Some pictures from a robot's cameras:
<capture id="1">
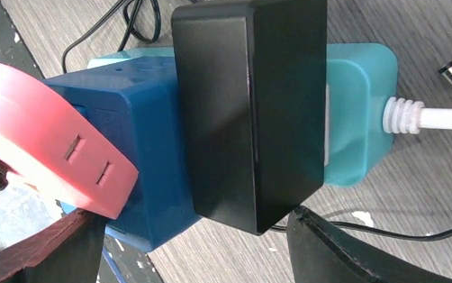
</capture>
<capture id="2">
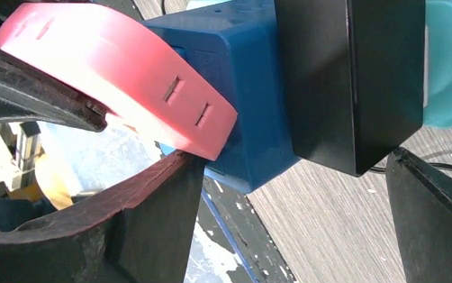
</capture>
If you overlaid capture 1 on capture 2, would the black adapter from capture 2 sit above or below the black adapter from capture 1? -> Above
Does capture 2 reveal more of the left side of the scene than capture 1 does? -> Yes
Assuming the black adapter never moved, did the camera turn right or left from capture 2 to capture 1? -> Right
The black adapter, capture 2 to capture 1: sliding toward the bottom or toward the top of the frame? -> Toward the bottom
